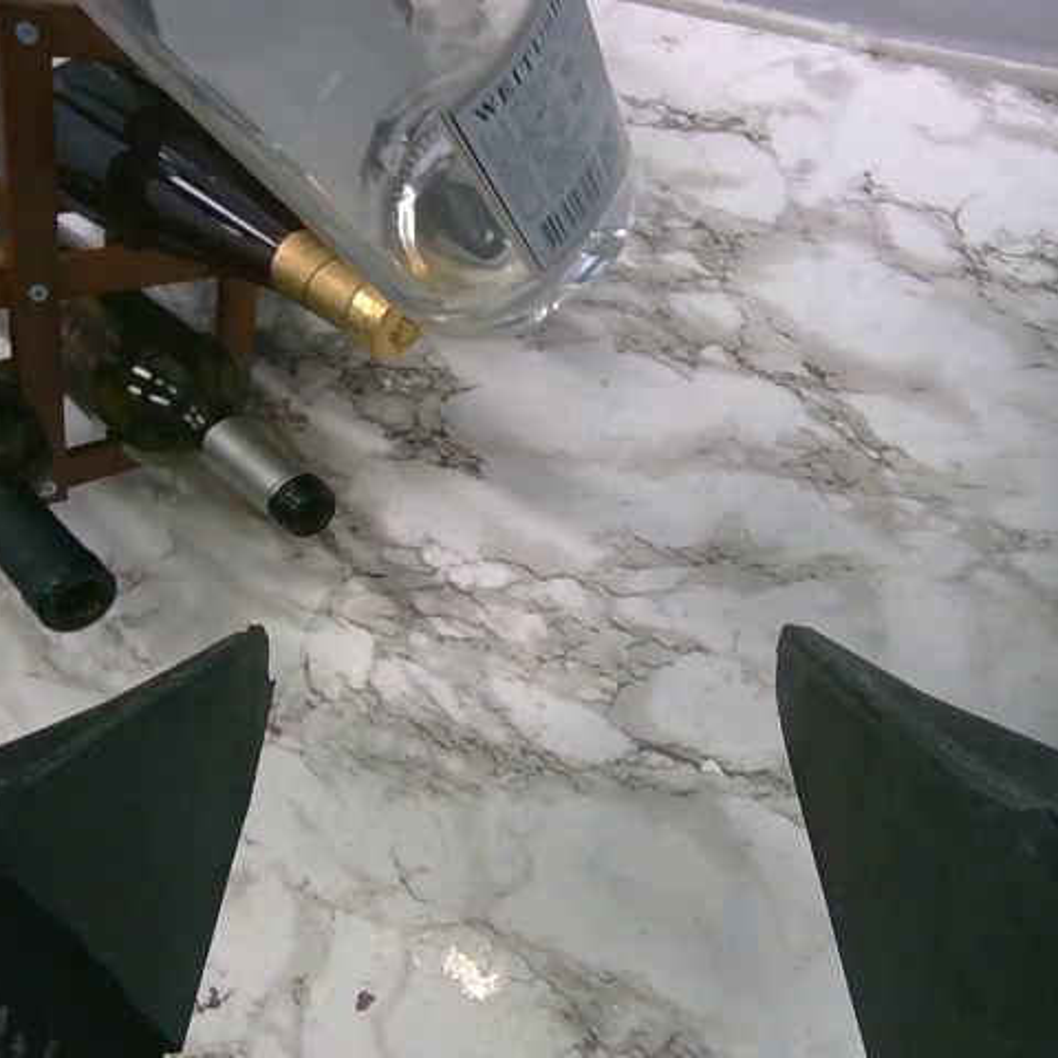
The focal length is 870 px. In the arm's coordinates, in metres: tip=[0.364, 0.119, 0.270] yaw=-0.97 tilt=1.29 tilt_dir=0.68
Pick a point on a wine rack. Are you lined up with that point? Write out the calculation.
Wine rack: pixel (25, 276)
Spot straight below the gripper: (700, 807)
Gap right in the picture: about -0.257 m
Gap up in the picture: about 0.216 m
Picture right, in the arm's axes = (cos(yaw), sin(yaw)) = (cos(-0.97), sin(-0.97)) = (0.565, -0.825)
Picture up, in the arm's axes = (-sin(yaw), cos(yaw)) = (0.825, 0.565)
Move = gap right * picture right + gap up * picture up = -0.257 * (0.565, -0.825) + 0.216 * (0.825, 0.565) = (0.033, 0.334) m
Target = tip + move = (0.364, 0.119) + (0.033, 0.334) = (0.397, 0.453) m
Length of the move = sqrt(0.033^2 + 0.334^2) = 0.336 m
Lined up (within 0.02 m)? 0.336 >= 0.02, so no
